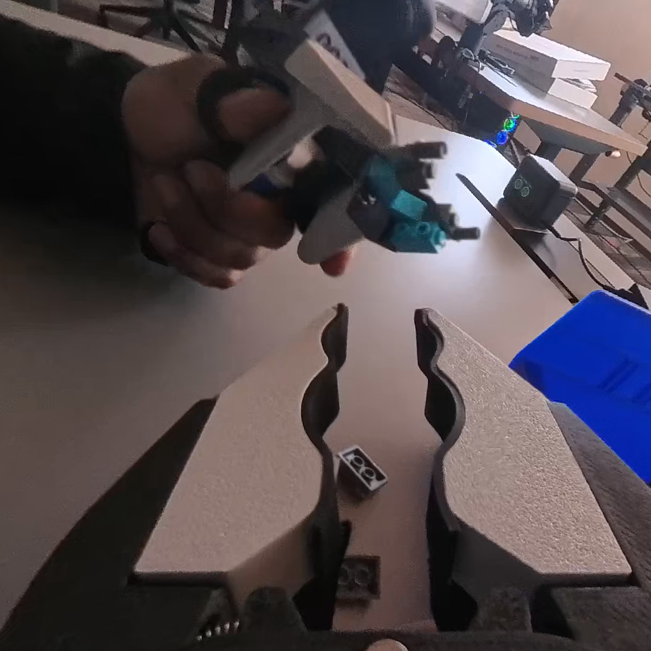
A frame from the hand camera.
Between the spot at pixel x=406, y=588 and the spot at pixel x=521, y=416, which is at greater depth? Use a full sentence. Out of the spot at pixel x=406, y=588 and the spot at pixel x=521, y=416, the one further from the camera is the spot at pixel x=406, y=588.
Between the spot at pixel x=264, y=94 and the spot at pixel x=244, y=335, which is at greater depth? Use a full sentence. Out of the spot at pixel x=264, y=94 and the spot at pixel x=244, y=335, the one further from the camera is the spot at pixel x=244, y=335.
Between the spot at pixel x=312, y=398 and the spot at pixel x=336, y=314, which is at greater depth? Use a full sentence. Out of the spot at pixel x=312, y=398 and the spot at pixel x=336, y=314, the one further from the camera is the spot at pixel x=336, y=314.
